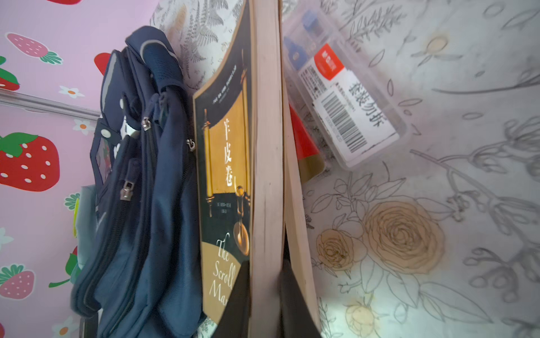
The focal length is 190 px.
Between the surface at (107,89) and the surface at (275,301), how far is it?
40.9 cm
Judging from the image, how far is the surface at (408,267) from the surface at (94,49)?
78.3 cm
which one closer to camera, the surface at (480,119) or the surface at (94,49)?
the surface at (480,119)
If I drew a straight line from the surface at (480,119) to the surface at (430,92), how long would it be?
2.5 cm
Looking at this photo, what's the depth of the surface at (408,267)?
10.6 cm
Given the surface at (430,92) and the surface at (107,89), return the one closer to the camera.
the surface at (430,92)
